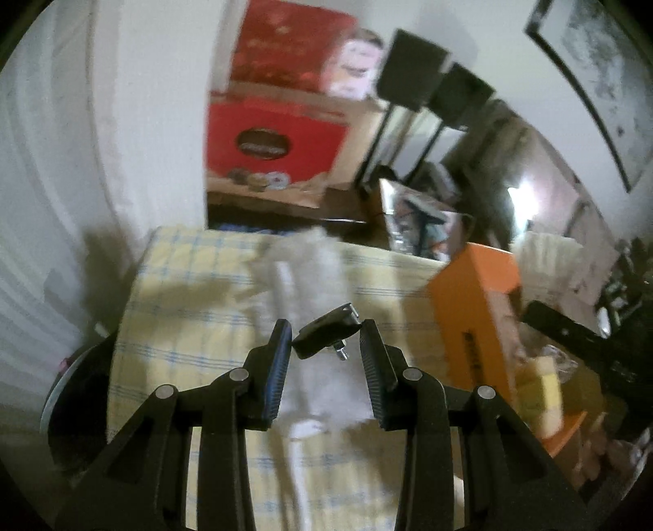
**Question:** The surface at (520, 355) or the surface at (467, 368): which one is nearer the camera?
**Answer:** the surface at (467, 368)

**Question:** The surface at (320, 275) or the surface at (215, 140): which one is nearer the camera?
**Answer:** the surface at (320, 275)

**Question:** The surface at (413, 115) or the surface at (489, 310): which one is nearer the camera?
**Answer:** the surface at (489, 310)

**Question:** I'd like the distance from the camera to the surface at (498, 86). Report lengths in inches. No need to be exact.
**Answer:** around 26 inches

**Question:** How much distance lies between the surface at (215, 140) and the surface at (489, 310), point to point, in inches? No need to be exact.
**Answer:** around 22 inches

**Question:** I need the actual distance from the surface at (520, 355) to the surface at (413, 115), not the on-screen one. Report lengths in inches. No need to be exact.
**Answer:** around 36 inches

